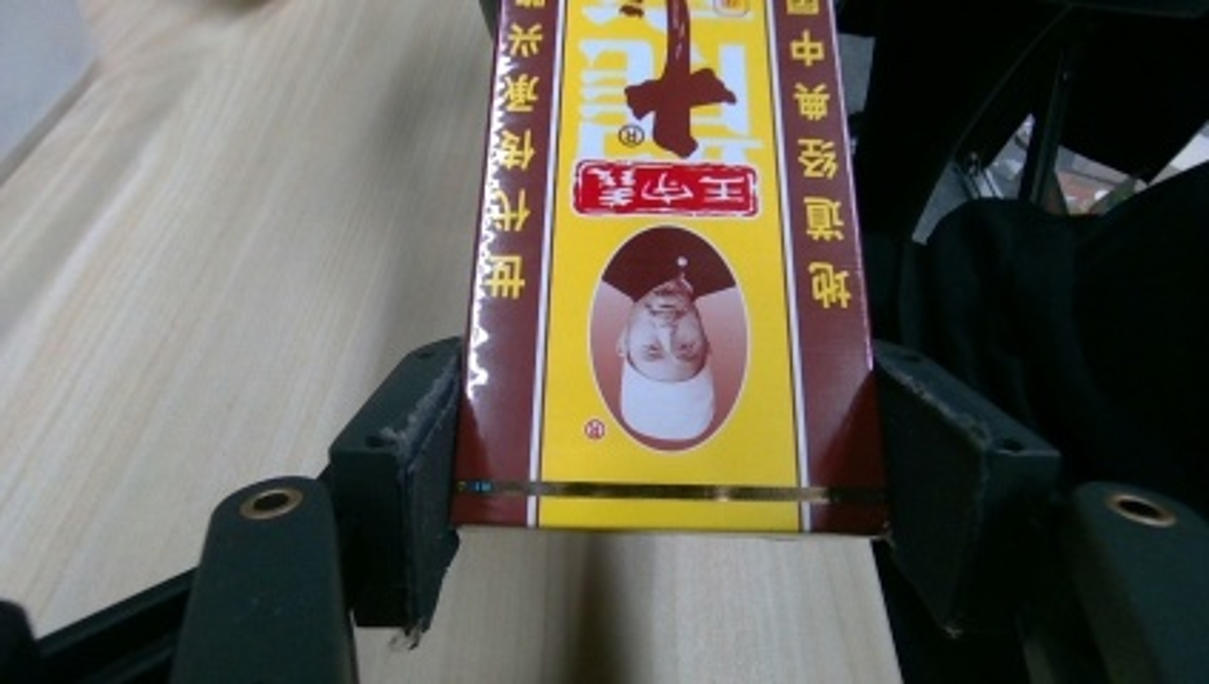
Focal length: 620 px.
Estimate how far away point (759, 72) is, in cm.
9.6
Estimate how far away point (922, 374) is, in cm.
7.8
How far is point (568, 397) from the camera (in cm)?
7.9
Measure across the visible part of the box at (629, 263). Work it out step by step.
True span ≈ 5.3 cm
Edge pixels: (476, 260), (858, 268)
Span in the image = √((858 − 476)² + (268 − 260)²) = 382 px
